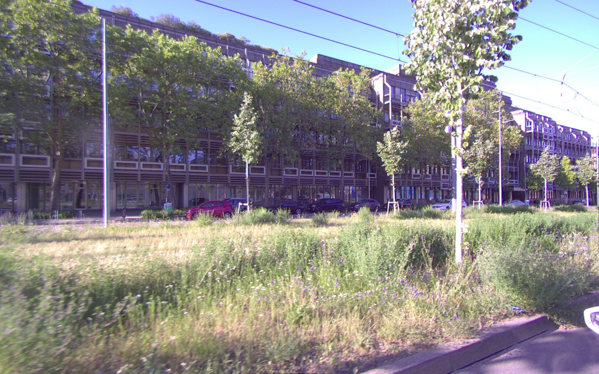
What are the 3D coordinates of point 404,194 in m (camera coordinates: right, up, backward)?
(15.08, -0.68, -45.07)

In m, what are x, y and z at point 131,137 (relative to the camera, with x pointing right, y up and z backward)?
(-18.92, 5.56, -34.19)

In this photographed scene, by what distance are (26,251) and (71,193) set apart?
33812 mm

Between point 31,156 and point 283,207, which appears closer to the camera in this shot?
point 283,207

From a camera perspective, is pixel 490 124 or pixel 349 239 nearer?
pixel 349 239

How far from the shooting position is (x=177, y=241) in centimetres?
798

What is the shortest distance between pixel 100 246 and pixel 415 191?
172ft

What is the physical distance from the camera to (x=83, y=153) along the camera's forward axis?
32093 millimetres

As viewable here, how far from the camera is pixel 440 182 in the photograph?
55153mm

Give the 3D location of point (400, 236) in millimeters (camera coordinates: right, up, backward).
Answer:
(1791, -822, -5574)

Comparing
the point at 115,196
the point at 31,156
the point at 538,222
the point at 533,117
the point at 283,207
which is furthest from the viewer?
the point at 533,117

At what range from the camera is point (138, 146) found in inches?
1328

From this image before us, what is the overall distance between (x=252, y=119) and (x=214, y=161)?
26.0 meters

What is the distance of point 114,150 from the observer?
38108 mm

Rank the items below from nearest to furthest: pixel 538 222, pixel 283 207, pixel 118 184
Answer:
pixel 538 222, pixel 283 207, pixel 118 184

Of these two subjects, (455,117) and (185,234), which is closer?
(455,117)

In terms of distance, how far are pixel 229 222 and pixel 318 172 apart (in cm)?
3336

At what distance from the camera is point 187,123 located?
1026 inches

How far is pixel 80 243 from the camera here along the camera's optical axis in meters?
7.85

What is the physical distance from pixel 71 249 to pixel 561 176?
275 feet

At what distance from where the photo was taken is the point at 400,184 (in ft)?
184

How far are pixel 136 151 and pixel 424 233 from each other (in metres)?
35.3

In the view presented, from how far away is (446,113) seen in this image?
17.0 ft
